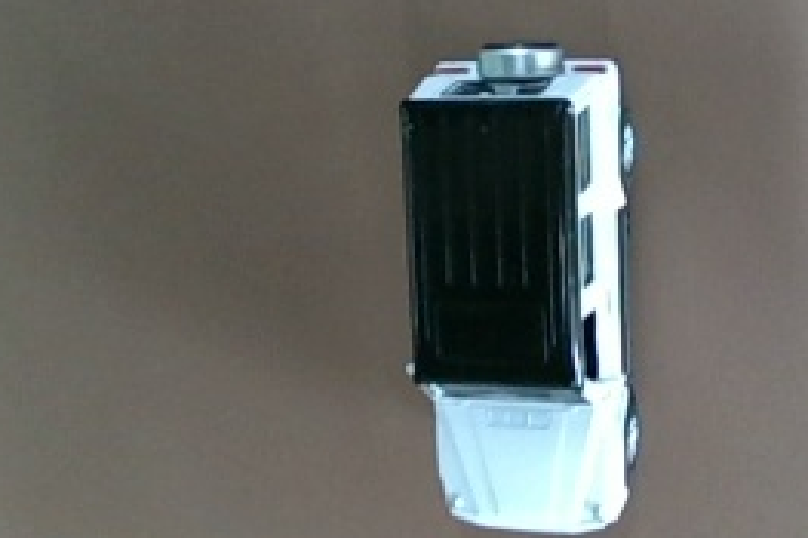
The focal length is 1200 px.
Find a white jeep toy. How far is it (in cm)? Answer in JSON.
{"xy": [514, 133], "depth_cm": 27.4}
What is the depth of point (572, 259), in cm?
27.6
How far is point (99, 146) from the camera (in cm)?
35.8
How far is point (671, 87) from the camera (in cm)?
31.6
